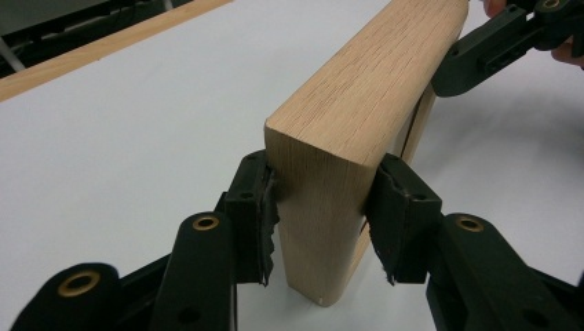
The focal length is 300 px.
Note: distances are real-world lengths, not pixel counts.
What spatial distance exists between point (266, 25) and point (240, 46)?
58 mm

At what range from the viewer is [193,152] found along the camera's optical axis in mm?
240

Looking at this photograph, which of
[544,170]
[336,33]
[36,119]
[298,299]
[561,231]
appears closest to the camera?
[298,299]

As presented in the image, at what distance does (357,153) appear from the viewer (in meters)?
0.07

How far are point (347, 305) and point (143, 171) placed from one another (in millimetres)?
175

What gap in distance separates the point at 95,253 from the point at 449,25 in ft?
0.75

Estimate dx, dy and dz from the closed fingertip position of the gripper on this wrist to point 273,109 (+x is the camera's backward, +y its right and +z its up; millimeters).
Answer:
(-160, -27, 53)

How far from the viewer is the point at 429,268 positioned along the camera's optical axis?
0.07m

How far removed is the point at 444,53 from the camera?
0.11 meters

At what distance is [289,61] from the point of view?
324 mm

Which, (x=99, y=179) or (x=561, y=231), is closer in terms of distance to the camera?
(x=561, y=231)

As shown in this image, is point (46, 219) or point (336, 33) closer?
point (46, 219)

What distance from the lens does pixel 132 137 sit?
0.836 ft

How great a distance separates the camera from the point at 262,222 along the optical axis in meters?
0.08

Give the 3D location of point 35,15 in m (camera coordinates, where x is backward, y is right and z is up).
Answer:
(-1.247, -1.077, 0.628)

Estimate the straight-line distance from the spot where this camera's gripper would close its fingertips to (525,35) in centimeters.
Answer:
11.3

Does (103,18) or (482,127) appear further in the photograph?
(103,18)

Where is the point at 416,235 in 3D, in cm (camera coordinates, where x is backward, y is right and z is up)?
(-7.2, 3.0, -1.7)

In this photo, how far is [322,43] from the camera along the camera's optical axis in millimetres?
346

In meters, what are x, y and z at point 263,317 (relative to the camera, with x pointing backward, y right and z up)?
(-0.160, -0.015, -0.081)

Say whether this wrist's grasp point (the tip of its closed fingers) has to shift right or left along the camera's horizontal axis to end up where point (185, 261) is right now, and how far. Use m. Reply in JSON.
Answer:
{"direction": "left", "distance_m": 0.031}

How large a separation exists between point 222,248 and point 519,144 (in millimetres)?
262

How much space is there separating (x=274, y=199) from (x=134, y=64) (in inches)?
12.42

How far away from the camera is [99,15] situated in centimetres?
174.7

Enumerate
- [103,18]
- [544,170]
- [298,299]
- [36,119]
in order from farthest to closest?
1. [103,18]
2. [36,119]
3. [544,170]
4. [298,299]

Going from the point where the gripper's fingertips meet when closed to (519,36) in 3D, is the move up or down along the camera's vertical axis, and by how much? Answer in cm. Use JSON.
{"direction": "up", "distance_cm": 5.9}

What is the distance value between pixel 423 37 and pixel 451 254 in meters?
0.08
